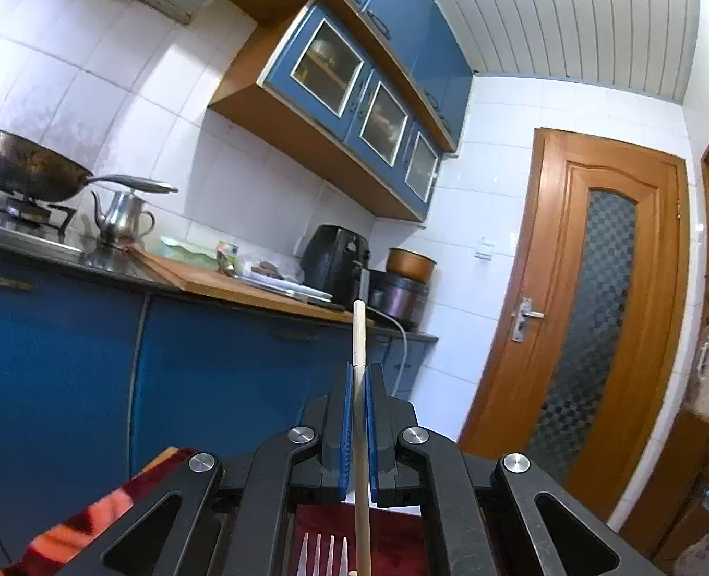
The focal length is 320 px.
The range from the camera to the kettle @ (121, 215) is 27.2 inches.
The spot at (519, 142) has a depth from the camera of 53.7 inches.
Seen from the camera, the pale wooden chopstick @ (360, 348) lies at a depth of 5.3 inches.
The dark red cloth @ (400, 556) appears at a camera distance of 10.4 inches.
